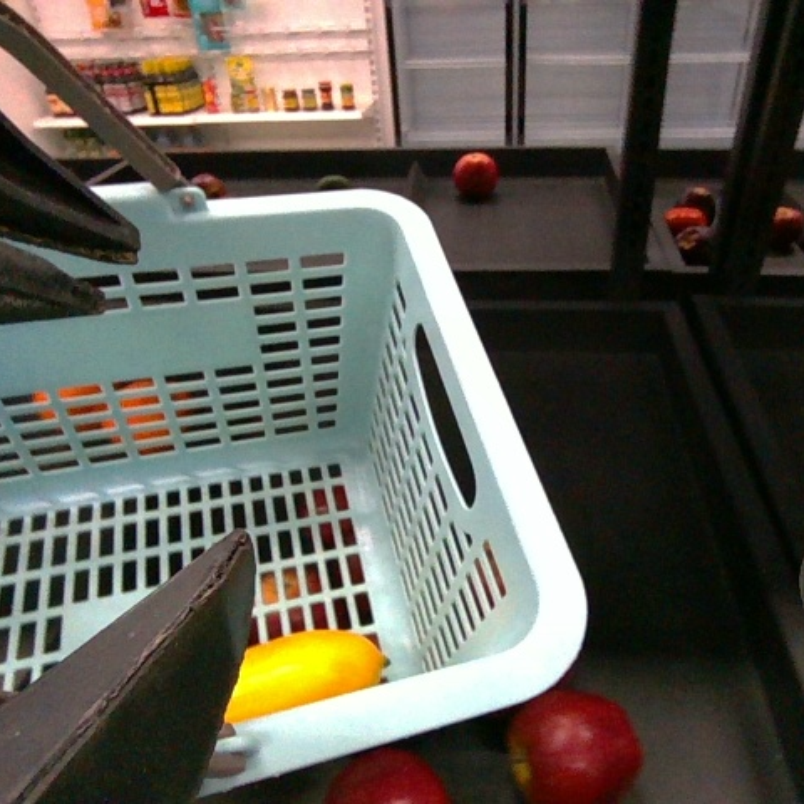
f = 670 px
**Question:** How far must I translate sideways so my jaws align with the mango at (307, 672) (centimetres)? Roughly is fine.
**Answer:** 9 left

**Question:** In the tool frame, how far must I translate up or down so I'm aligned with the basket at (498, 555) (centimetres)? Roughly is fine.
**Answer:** 11 down

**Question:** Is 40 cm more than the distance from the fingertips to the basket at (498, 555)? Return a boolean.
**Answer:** True

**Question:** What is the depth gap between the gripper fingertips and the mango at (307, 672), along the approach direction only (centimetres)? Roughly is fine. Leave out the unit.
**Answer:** 14

